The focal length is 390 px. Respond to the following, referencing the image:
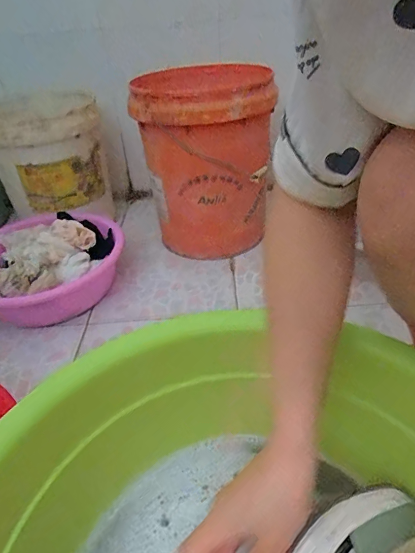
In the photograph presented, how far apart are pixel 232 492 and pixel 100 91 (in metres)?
0.958

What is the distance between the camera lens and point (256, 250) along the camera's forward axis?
94.0cm

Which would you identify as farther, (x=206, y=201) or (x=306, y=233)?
(x=206, y=201)

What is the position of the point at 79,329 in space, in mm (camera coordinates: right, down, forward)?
(-251, 103, 772)

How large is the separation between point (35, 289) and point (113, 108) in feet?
1.958

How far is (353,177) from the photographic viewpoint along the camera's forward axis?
0.285 metres

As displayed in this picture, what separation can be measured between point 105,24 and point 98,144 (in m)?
0.336

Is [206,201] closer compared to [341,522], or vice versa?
[341,522]

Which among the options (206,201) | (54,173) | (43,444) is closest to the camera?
(43,444)

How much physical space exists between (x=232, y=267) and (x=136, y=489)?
0.545m

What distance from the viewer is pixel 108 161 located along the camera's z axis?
3.455ft

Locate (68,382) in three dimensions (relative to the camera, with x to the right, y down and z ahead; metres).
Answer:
(-0.140, 0.107, 0.397)

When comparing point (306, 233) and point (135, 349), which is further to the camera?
point (135, 349)

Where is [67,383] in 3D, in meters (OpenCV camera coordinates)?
(-0.141, 0.107, 0.396)

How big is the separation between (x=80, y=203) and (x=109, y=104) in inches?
11.15

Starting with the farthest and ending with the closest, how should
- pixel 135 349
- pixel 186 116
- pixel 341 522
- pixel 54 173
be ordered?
pixel 54 173, pixel 186 116, pixel 135 349, pixel 341 522

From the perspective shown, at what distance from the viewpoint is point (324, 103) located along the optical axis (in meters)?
0.264

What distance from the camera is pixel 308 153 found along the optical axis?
295 millimetres

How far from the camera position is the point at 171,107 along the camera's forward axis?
75.2cm

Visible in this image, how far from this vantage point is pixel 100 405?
41.3 cm

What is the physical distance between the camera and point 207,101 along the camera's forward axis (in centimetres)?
72.6

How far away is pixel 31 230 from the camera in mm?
865

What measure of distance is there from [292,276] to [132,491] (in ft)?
1.033
